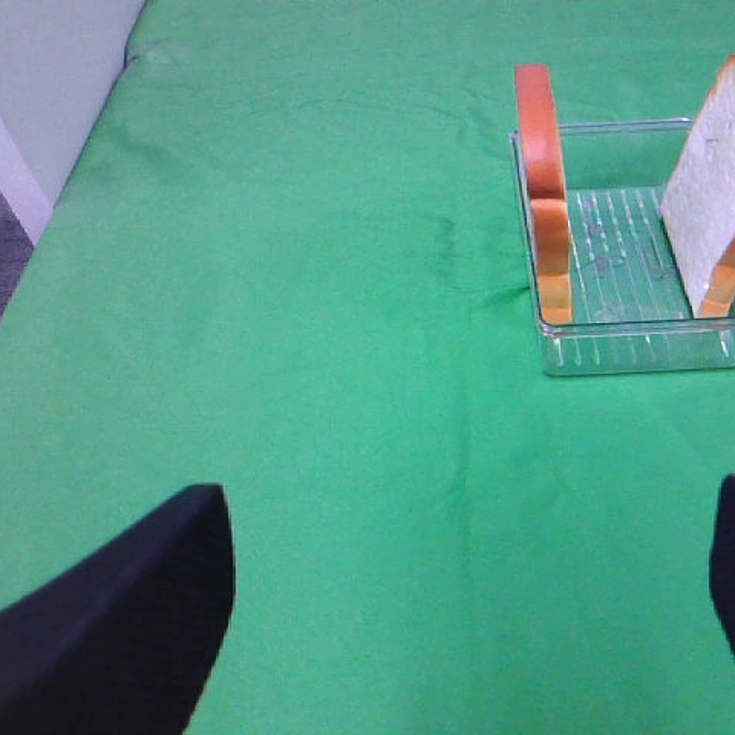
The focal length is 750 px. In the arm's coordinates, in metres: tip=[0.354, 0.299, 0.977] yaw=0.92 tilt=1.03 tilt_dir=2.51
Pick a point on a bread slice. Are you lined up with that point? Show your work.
Bread slice: at (729, 179)
Where the gripper would land if it went straight down: below the image
Gap right in the image ≈ 0.146 m
Gap up in the image ≈ 0.284 m
Image right, in the arm's axes = (cos(yaw), sin(yaw)) = (cos(0.92), sin(0.92)) = (0.606, 0.796)
Image up, in the arm's axes = (-sin(yaw), cos(yaw)) = (-0.796, 0.606)
Move = gap right · image right + gap up · image up = 0.146 · (0.606, 0.796) + 0.284 · (-0.796, 0.606) = (-0.138, 0.288) m
Target = tip + move = (0.354, 0.299) + (-0.138, 0.288) = (0.216, 0.587) m
Distance to move = √((-0.138)² + 0.288²) = 0.319 m
Lined up (within 0.02 m)? 0.319 ≥ 0.02, so no
